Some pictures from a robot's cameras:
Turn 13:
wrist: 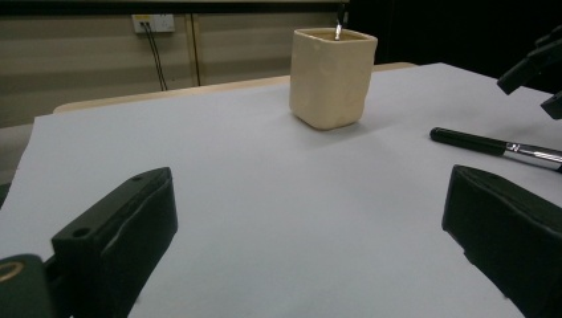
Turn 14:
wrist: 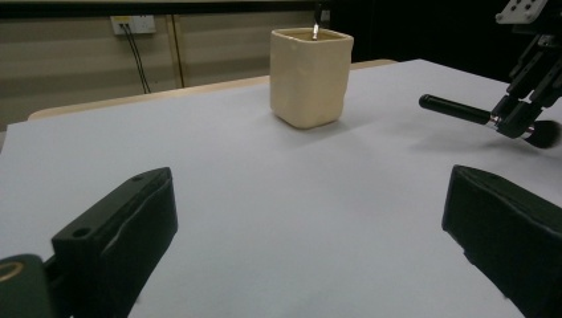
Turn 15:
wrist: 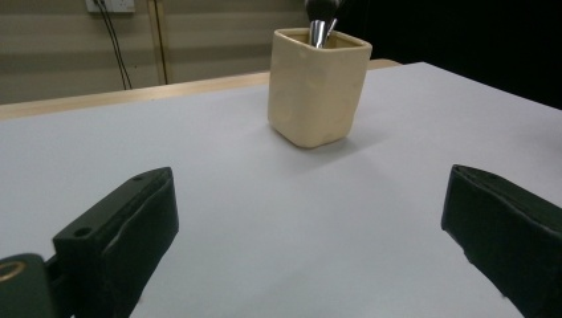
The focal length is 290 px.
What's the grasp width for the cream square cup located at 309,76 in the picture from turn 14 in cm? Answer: 9.6
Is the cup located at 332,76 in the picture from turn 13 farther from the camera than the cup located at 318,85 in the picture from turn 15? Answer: Yes
